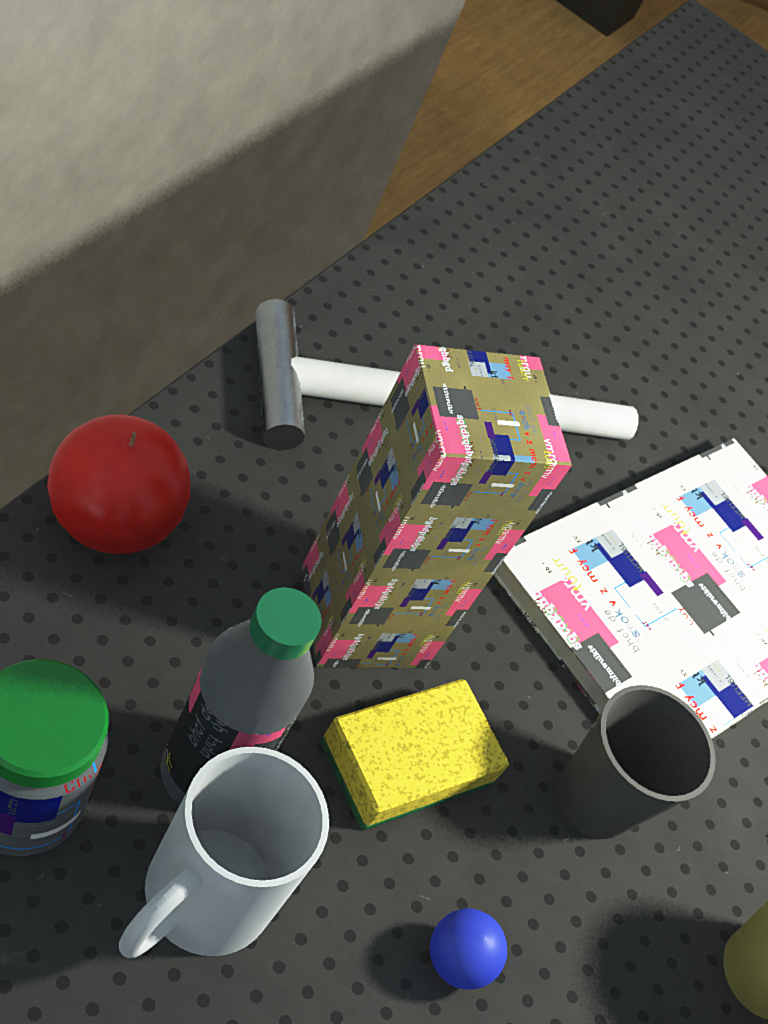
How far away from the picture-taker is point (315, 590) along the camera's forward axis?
78.0cm

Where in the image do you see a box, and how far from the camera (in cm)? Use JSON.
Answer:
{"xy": [432, 505], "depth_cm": 64.8}

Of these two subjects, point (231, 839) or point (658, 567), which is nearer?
point (231, 839)

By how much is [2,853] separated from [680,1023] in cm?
37.2

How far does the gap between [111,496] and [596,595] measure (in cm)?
32.2

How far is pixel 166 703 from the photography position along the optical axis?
726 millimetres

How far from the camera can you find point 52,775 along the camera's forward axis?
583mm

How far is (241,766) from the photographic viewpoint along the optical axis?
62.7cm

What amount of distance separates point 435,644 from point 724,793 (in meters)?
0.21

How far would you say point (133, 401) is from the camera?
5.057 ft

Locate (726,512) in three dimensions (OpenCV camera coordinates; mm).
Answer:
(244, 0, 936)

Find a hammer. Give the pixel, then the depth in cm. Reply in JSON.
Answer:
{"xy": [370, 387], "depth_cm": 88.6}

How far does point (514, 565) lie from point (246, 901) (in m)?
0.32

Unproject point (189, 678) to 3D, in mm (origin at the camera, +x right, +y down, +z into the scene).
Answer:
(-109, 94, 739)

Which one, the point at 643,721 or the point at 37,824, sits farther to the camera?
the point at 643,721

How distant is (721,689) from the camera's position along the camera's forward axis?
2.754 feet

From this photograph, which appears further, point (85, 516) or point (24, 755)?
point (85, 516)

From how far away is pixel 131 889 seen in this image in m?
0.66

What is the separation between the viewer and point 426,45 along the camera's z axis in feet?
5.13
